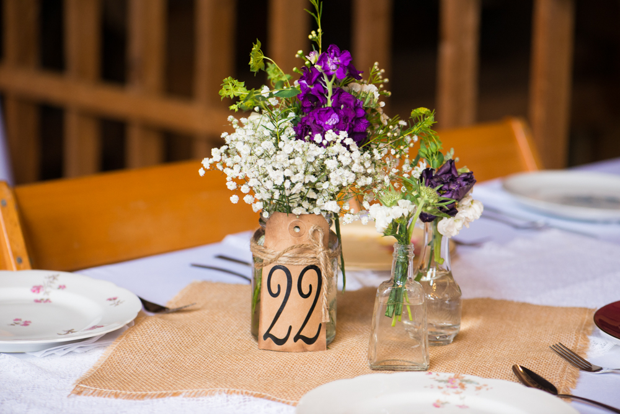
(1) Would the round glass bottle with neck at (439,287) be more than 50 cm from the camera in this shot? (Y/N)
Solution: Y
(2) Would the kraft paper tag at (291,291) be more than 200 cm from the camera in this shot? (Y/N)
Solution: N
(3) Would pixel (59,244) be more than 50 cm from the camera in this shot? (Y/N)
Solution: Y
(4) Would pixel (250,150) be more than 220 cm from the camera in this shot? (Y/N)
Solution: N
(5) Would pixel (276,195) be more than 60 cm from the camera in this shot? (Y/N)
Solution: Y
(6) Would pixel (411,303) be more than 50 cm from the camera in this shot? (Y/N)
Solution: Y
